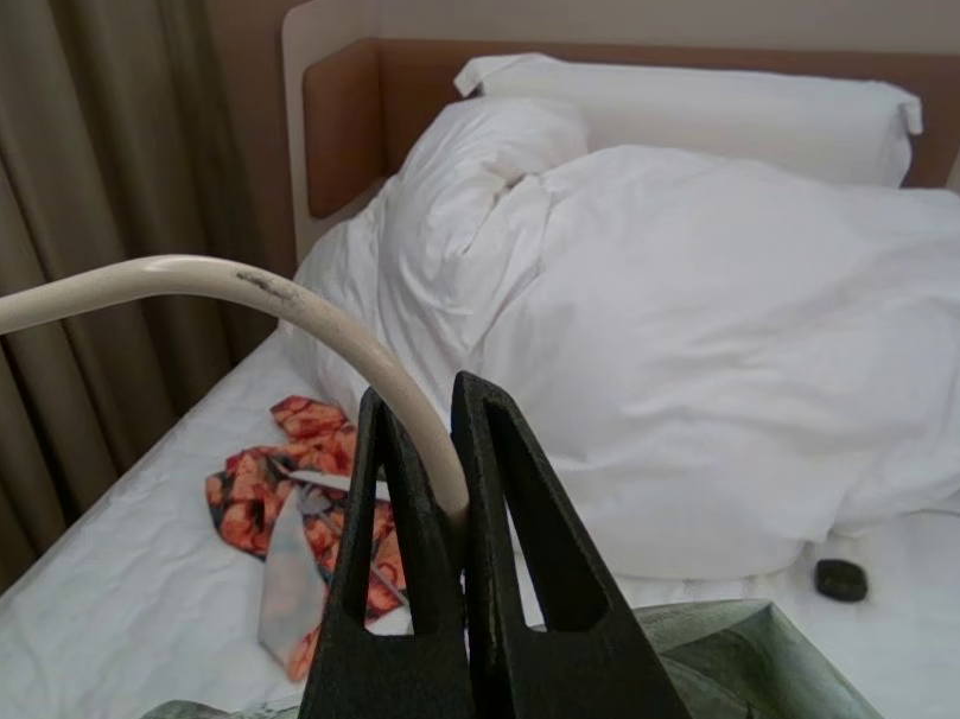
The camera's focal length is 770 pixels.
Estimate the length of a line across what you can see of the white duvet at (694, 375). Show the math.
Real size: about 54.4 cm
Endpoints: (649, 575), (743, 161)
Size in pixels = sqrt((743 - 649)^2 + (575 - 161)^2) = 425 px
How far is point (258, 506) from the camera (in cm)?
106.7
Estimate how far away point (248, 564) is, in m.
1.028
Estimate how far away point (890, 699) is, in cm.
76.9
